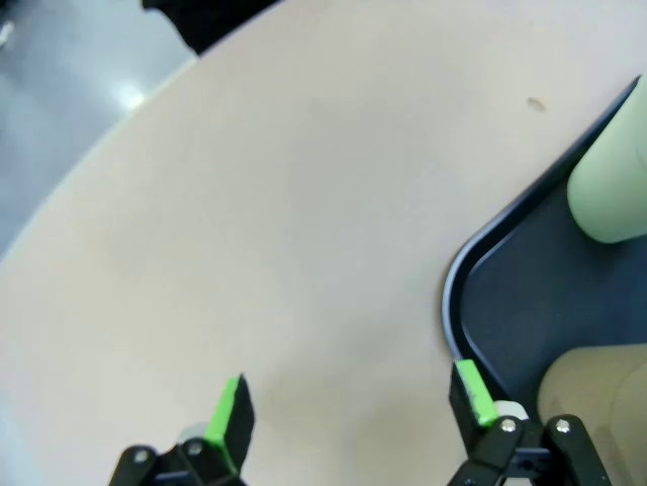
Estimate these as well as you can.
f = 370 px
depth at the point at [467, 180]:
24.2 cm
farther item, the point at [336, 152] vs the point at [41, 222]:
The point at [41, 222]
depth separation the point at [294, 408] to the point at [122, 236]:
5.3 cm
closer: the point at [44, 259] or the point at [464, 237]:
The point at [464, 237]
